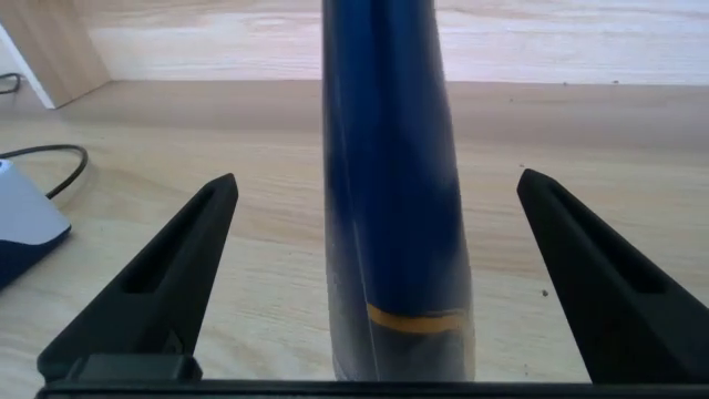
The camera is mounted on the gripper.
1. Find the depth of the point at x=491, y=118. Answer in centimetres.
The depth is 33.1 cm.
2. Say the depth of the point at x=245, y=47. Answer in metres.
It's roughly 0.462 m from the lens.
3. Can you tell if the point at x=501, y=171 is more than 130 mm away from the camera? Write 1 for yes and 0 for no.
1
